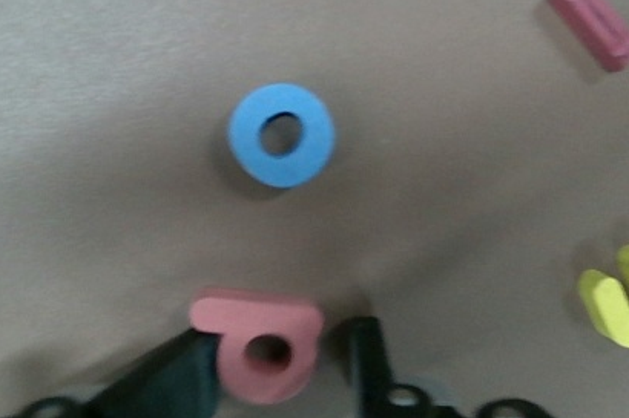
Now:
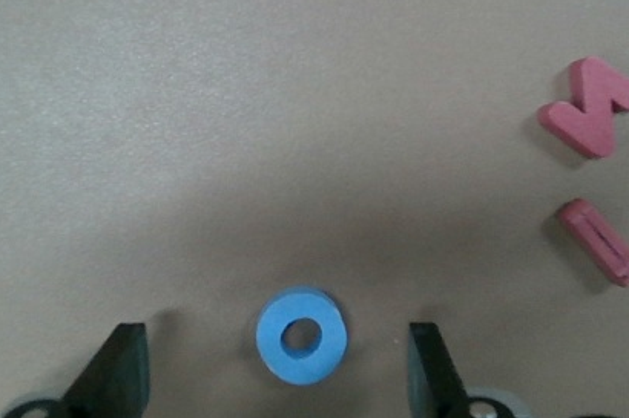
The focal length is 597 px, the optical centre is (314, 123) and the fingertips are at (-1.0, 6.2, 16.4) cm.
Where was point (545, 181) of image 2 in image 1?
out of view
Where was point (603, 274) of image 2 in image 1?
[599, 60]
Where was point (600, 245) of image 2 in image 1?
[596, 24]
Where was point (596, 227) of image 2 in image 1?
[592, 4]
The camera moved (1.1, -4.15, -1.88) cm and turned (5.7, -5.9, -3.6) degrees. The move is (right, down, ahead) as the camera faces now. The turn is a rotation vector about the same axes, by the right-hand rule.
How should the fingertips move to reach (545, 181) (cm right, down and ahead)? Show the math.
Match in image 1: out of view, so can't triangulate
Estimated depth ≈ 17.7 cm
Right of the camera = (x − centre x) × depth / focal length = (545 − 314) × 17.7 / 597 = 6.8 cm
Down from the camera = (y − centre y) × depth / focal length = (181 − 123) × 17.7 / 597 = 1.7 cm
From the fingertips = (right, down, depth) − fingertips = (6.8, 1.7, 17.7) − (-1.0, 6.2, 16.4) = (7.8, -4.5, 1.3) cm
If I closed now, would that point be between the fingertips? no
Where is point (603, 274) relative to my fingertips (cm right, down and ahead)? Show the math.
Match in image 1: (599, 60)
Lens distortion: small
With the camera's turn undone = (599, 60) rotated by (-5.7, 5.9, 3.6) degrees = (679, 139)
Shift in y = 139 − 274 = -135 px
Pixels from centre = 139 − 123 = 16 px
Depth = (focal length × move down − pixels from centre × move ahead) / shift = (597 × (-4.15) − 16 × (-1.88)) / (-135) = (-2477.55 − (-30.08)) / (-135) = -2447.47 / (-135) = 18.1 cm
Right of the camera = (x − centre x) × depth / focal length = (603 − 314) × 18.1 / 597 = 8.8 cm
Down from the camera = (y − centre y) × depth / focal length = (274 − 123) × 18.1 / 597 = 4.6 cm
From the fingertips = (right, down, depth) − fingertips = (8.8, 4.6, 18.1) − (-1.0, 6.2, 16.4) = (9.8, -1.6, 1.7) cm
If I closed now, would that point be between the fingertips? no
